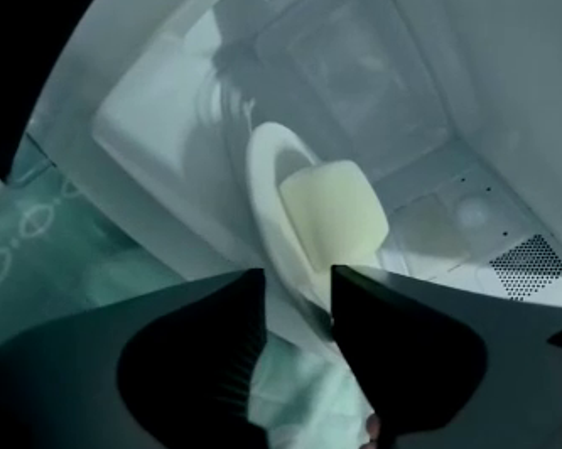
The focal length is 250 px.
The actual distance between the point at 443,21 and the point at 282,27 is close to 17.7 cm.
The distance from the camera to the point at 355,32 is 23.5 cm.
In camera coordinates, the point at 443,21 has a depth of 16.4 cm.
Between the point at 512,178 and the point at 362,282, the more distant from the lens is the point at 512,178.
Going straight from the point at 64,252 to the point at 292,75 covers 28.8 cm.
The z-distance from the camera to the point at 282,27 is 23.3 cm.
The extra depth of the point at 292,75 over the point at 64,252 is 18.3 cm.
